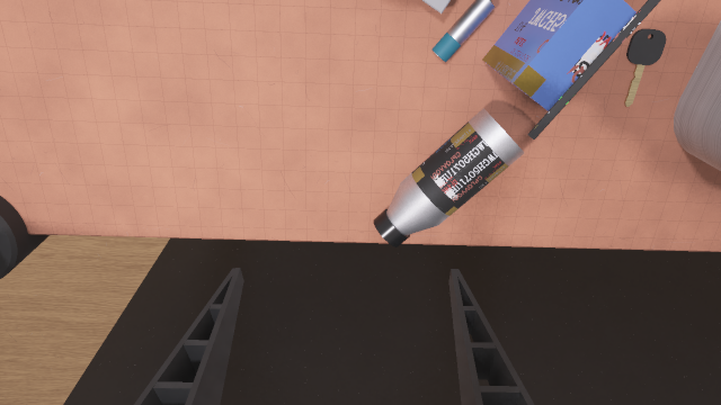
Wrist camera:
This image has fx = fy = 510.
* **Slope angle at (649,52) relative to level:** 0°
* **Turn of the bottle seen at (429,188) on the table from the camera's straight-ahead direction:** 47°
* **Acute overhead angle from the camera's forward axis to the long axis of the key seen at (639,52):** 8°
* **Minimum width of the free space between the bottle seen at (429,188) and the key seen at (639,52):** 9 cm
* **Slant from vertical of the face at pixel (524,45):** 0°
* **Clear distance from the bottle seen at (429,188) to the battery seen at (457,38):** 4 cm
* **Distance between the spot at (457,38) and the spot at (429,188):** 11 cm
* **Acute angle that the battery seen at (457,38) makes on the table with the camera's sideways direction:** 50°
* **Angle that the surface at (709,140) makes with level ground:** 90°
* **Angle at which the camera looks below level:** 64°
